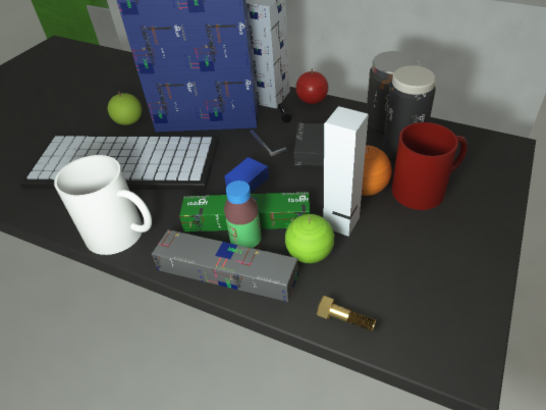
Of the mug @ [103, 208] and the box @ [188, 38], the one farther from the camera is the box.
Of the point at [184, 144] and the bottle @ [242, 216], the one farther from the camera is the point at [184, 144].
Of the point at [102, 41] and the point at [344, 167], the one farther from the camera is the point at [102, 41].
Of the point at [88, 242] and the point at [447, 108], the one farther from the camera is the point at [447, 108].
Of the point at [128, 82] and the point at [119, 319], the one farther from the camera is the point at [119, 319].
From the point at [344, 167] to the bottle @ [242, 216] it is 6 inches.
